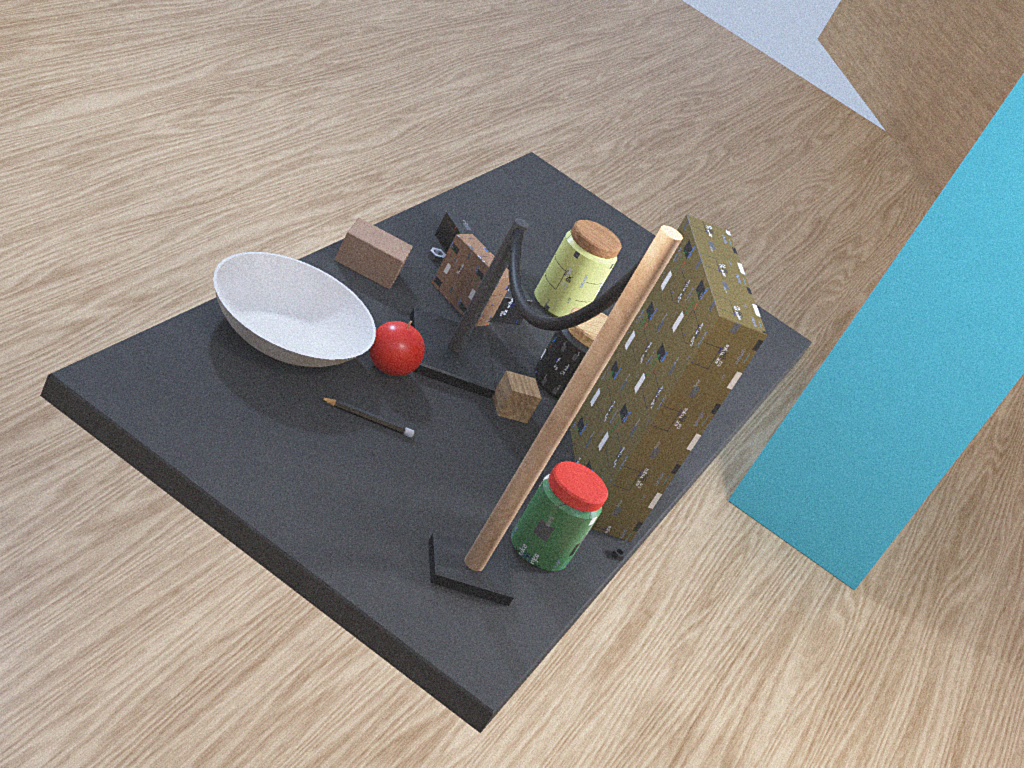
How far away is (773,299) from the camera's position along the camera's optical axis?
13.813 ft

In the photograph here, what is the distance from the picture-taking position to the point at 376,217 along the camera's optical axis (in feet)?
11.630

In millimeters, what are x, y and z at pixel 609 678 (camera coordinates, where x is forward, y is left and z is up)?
(2607, -163, -494)

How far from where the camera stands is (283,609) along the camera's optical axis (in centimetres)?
238.2

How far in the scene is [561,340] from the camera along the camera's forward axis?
1.821 m

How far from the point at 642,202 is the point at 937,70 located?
6.732 feet

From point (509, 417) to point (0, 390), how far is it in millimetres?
1090

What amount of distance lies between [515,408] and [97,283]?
134.2cm

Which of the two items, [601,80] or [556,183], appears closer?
[556,183]

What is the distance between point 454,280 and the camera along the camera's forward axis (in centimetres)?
190.8

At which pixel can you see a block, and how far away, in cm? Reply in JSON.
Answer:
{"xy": [516, 397], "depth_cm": 174.9}

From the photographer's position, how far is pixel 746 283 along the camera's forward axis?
63.57 inches

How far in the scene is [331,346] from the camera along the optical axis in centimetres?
170.2

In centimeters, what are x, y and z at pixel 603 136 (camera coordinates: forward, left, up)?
(460.7, -27.1, 73.3)

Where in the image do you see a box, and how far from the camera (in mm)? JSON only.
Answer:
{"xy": [668, 376], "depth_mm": 1589}

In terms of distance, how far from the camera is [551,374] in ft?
6.022

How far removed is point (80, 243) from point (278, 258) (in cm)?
131.9

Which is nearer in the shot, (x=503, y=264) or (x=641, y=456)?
(x=641, y=456)

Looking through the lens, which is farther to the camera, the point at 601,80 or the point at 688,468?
the point at 601,80
